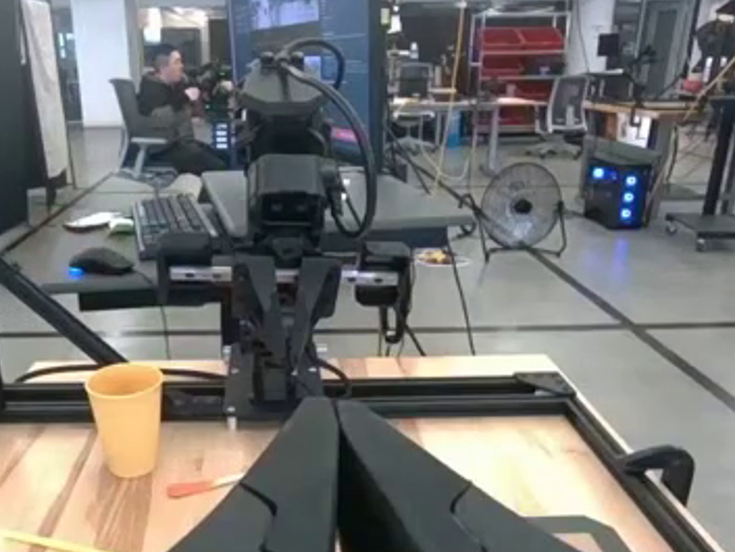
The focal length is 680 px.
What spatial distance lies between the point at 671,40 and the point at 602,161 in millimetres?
1444

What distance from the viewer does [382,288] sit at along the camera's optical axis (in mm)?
534

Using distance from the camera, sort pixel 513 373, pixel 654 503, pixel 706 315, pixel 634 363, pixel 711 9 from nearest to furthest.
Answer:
1. pixel 654 503
2. pixel 513 373
3. pixel 634 363
4. pixel 706 315
5. pixel 711 9

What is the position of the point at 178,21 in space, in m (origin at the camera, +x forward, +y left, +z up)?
(5.299, 1.508, 2.012)

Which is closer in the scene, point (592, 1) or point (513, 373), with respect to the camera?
point (513, 373)

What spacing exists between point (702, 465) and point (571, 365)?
76.2cm

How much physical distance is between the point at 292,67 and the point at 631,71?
5.828 metres

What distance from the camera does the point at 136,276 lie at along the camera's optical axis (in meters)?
1.135

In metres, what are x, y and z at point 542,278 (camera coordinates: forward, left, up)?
(4.188, -1.012, -0.020)

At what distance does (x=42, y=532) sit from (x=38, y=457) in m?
0.140

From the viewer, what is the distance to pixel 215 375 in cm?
89.8

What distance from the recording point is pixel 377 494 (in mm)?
76

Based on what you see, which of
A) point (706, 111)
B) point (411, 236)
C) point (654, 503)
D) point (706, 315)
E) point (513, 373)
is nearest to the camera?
point (654, 503)

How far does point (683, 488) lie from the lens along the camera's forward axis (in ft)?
2.451

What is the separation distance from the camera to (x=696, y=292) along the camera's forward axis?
403.4cm

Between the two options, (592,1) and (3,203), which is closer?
(3,203)

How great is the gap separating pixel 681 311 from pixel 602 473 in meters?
3.284

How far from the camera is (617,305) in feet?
12.516

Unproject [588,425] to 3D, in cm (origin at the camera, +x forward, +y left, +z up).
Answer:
(83.2, -25.6, -17.8)

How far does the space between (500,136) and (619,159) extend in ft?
4.012

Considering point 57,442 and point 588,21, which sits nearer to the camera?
point 57,442

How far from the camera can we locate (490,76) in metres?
5.905

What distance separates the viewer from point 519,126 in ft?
19.963
